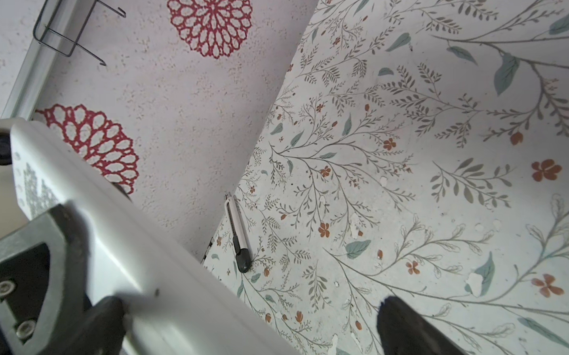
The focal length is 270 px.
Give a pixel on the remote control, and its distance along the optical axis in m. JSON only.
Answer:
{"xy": [130, 242], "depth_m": 0.087}

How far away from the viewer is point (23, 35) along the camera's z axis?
335 millimetres

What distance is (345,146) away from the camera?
37.1 centimetres

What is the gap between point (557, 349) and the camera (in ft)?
0.668

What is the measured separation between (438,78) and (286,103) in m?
0.251

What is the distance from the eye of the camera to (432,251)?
0.877ft

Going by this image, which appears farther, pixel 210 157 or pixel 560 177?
pixel 210 157

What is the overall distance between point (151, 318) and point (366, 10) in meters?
0.471

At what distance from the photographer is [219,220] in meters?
0.625

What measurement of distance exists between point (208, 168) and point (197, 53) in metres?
0.224

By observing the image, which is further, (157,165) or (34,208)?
(157,165)

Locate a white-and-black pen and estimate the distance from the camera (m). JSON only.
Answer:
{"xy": [237, 233], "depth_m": 0.466}

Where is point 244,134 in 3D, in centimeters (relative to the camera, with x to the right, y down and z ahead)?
(-9.3, -9.4, 59.8)

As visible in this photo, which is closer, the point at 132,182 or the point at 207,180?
the point at 132,182

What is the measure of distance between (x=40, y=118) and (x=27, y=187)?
0.380 meters

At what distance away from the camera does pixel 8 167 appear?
0.471 feet

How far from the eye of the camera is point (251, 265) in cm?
43.6

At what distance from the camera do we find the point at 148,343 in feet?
0.277

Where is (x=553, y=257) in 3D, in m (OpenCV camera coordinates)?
(0.187, 0.052, 0.216)
